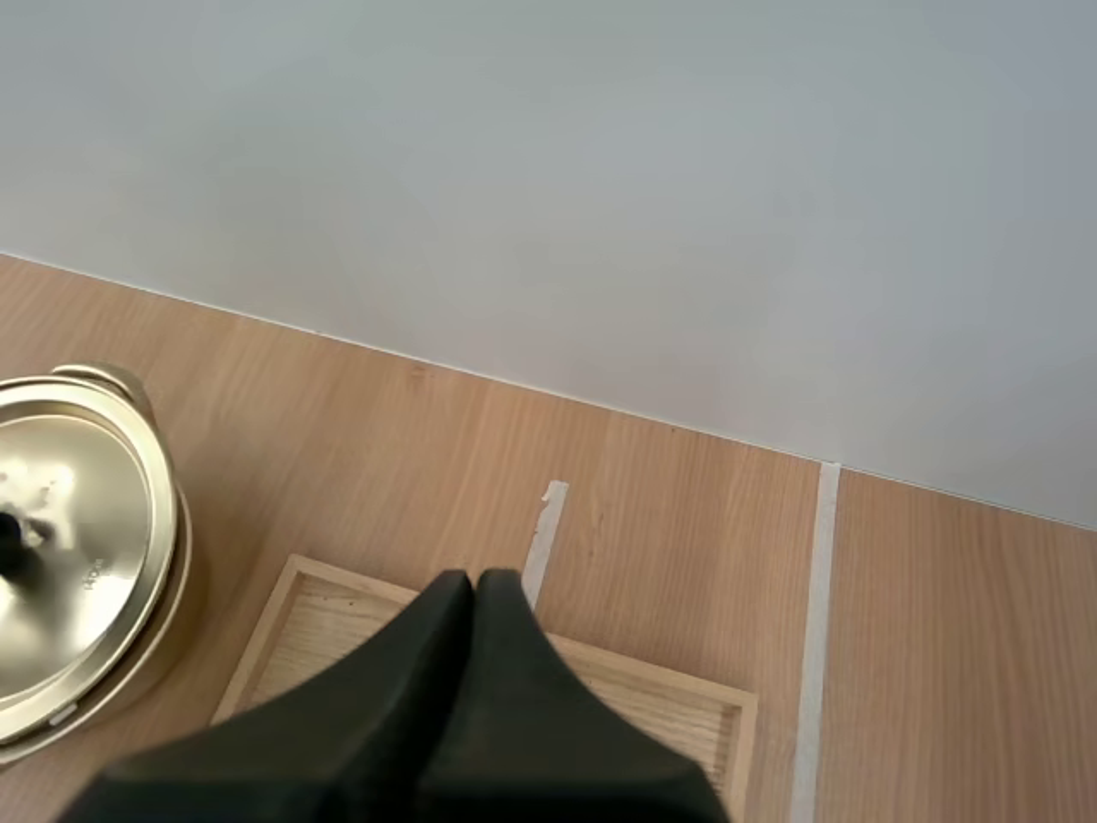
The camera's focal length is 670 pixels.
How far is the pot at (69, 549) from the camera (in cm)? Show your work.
Actual size ≈ 16.4 cm
Opposite edges: (96, 367), (96, 712)
Apparent size = 712 - 367 = 345 px
Depth = focal length · actual size / apparent size = 670 · 16.4 / 345 = 31.8 cm
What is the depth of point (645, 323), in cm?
34.8
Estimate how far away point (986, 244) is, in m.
0.247
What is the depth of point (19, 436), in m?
0.337
